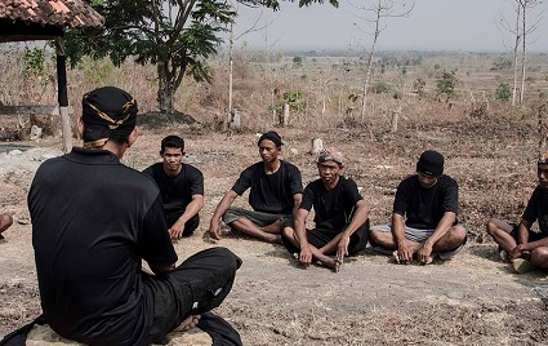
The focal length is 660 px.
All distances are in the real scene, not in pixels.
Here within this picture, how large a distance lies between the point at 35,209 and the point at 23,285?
2705 mm

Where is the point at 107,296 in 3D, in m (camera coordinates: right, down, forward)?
(-0.75, 0.56, 2.94)

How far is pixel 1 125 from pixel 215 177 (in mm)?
8551

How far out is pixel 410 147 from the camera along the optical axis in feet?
46.1

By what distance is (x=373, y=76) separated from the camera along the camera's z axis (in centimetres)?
5934

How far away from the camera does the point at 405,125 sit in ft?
58.9

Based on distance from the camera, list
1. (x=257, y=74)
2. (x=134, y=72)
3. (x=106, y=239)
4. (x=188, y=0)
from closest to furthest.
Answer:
1. (x=106, y=239)
2. (x=188, y=0)
3. (x=134, y=72)
4. (x=257, y=74)

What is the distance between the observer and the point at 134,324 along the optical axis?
9.97 ft

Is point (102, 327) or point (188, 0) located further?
point (188, 0)

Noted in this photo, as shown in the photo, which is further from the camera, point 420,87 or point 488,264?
point 420,87

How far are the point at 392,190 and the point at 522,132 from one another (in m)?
7.87

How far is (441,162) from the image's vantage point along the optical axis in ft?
21.1

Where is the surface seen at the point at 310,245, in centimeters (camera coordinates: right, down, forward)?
(34, 70, 639)

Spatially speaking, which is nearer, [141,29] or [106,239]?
[106,239]

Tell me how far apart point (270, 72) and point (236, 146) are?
20.4m

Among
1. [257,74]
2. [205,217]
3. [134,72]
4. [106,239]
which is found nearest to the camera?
[106,239]

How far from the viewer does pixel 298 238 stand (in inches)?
255

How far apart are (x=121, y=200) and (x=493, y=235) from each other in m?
4.87

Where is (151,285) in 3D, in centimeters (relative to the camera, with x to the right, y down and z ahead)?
(-60, 56, 321)

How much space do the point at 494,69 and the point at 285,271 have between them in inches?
3191

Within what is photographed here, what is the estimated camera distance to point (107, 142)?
306cm

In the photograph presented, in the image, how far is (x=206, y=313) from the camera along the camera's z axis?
3.74 meters

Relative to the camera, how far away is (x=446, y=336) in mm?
4767
